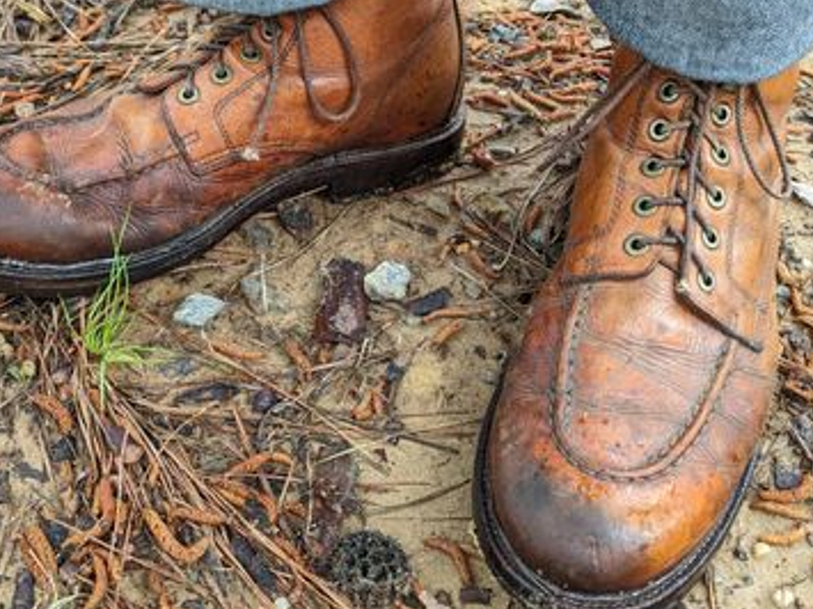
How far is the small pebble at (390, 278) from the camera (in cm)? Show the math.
Opposite edges: (363, 281), (411, 281)
True size ~ 2.4 cm
Size in the image = 411 - 363 = 48 px
Focal length ~ 1180 px
Depth = focal length * true size / size in the image = 1180 * 2.4 / 48 = 59.0 cm
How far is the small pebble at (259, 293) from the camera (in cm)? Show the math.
Opposite edges: (240, 292), (283, 292)
True size ~ 2.2 cm
Size in the image = 283 - 240 = 43 px
Depth = focal length * true size / size in the image = 1180 * 2.2 / 43 = 60.4 cm
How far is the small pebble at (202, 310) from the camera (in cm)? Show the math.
Opposite edges: (175, 310), (223, 310)
True size ~ 2.4 cm
Size in the image = 223 - 175 = 48 px
Depth = focal length * true size / size in the image = 1180 * 2.4 / 48 = 59.0 cm
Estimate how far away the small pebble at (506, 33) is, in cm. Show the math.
Opposite edges: (490, 30), (522, 36)
True size ~ 2.2 cm
Size in the image = sqrt((522 - 490)**2 + (36 - 30)**2) = 33 px
Depth = focal length * true size / size in the image = 1180 * 2.2 / 33 = 78.7 cm
